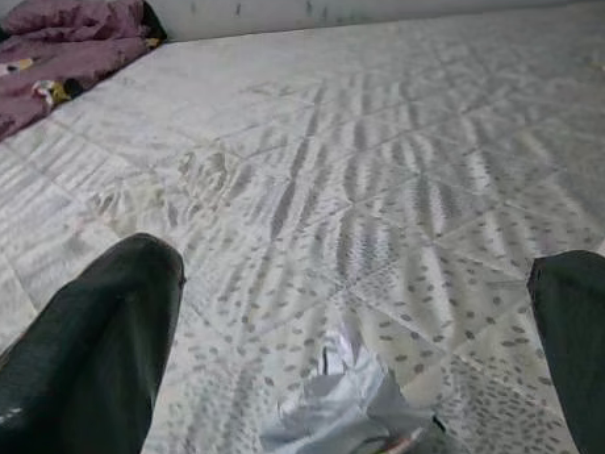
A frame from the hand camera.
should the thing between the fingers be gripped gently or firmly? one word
gently
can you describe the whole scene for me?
a pale quilted surface with a grey leaf-like pattern, probably a mattress or bed cover, fills most of the view. a crumpled whitish piece of wrapper or paper sits at the bottom between two dark gripper fingers. there's a bunched-up purplish cloth in the top left corner, next to a pale wall.
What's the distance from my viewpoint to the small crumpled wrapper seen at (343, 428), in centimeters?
25.7cm
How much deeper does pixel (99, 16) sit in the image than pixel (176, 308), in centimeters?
129.5cm
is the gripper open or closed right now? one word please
open
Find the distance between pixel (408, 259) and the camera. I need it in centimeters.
44.4cm
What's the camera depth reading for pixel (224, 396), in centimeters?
33.7cm
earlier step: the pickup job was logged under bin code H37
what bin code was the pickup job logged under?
bin code H37
